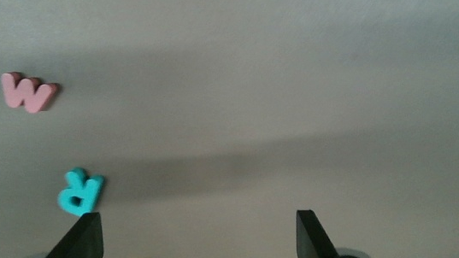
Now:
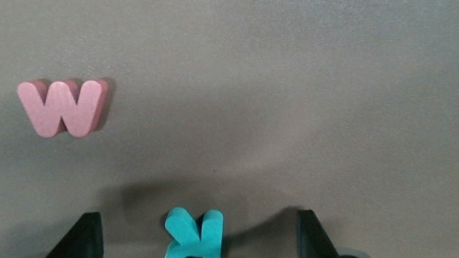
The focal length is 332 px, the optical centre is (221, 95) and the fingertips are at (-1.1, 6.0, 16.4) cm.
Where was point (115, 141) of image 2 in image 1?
[52, 120]
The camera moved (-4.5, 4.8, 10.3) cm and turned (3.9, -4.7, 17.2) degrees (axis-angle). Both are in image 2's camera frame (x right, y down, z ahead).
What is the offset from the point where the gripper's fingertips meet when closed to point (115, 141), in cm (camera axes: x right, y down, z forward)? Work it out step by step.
In image 1: (52, 120)
Lens distortion: small
Corrected for the turn = (52, 120) rotated by (-3.9, 4.7, -17.2) degrees = (100, 185)
Disparity in y = 185 − 141 = 44 px
Pixels from centre = 185 − 95 = 90 px
Depth = (focal length × move down − pixels from centre × move ahead) / disparity = (332 × 4.8 − 90 × 10.3) / 44 = (1593.6 − 927) / 44 = 666.6 / 44 = 15.2 cm
Right of the camera = (x − centre x) × depth / focal length = (115 − 221) × 15.2 / 332 = -4.9 cm
Down from the camera = (y − centre y) × depth / focal length = (141 − 95) × 15.2 / 332 = 2.1 cm
Offset = (right, down, depth) − fingertips = (-4.9, 2.1, 15.2) − (-1.1, 6.0, 16.4) = (-3.8, -3.9, -1.2) cm
Between the fingers? no
